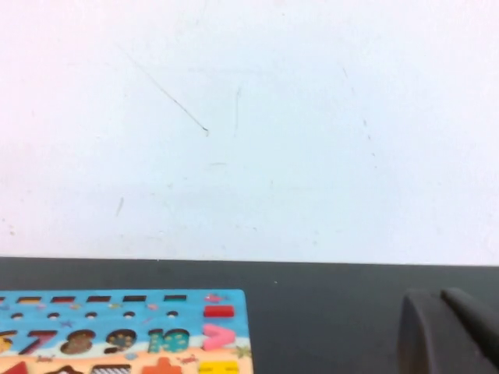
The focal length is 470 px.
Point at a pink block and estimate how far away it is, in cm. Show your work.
Location: (221, 336)
Opposite edges: (209, 337), (235, 337)
Size in the image = 235 - 209 = 26 px
Actual size: about 2.4 cm
Distance = focal length * actual size / size in the image = 470 * 2.4 / 26 = 43.4 cm
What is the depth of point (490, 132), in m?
0.561
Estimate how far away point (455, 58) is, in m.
0.533
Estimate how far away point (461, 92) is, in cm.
54.5
